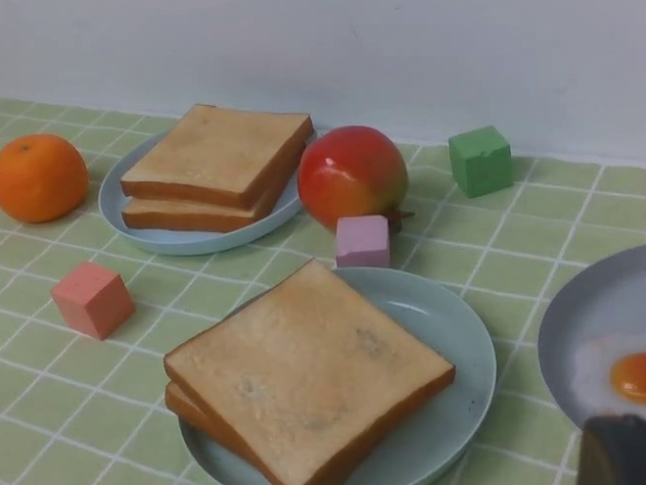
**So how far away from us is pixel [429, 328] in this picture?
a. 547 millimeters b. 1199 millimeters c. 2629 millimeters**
a

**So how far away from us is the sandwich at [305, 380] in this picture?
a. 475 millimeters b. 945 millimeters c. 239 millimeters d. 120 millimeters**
a

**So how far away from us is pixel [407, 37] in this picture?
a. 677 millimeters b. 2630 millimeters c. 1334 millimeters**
a

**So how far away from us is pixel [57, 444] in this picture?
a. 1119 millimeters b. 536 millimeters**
b

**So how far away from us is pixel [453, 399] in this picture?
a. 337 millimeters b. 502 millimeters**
b

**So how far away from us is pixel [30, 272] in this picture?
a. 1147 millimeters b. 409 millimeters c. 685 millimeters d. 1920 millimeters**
c

